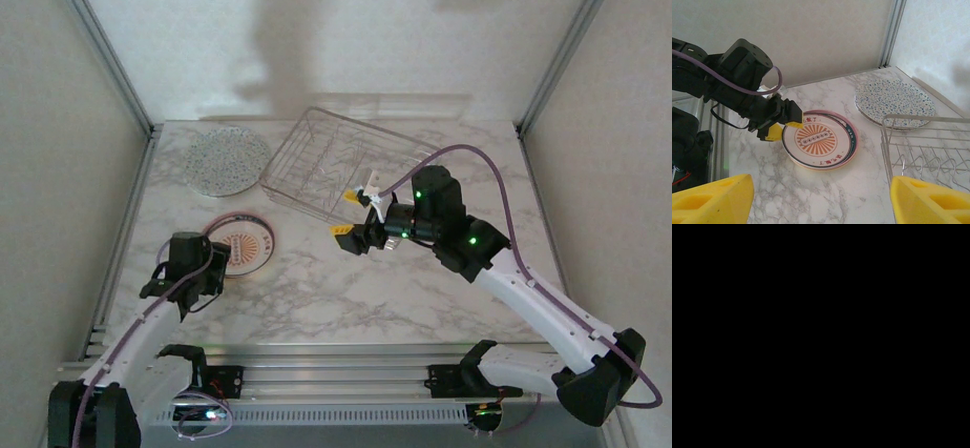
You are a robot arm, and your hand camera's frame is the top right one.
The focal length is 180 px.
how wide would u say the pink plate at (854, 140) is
~19.4 cm
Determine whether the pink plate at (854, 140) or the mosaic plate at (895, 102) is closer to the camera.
the pink plate
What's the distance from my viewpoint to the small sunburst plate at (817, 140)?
~48.5 cm
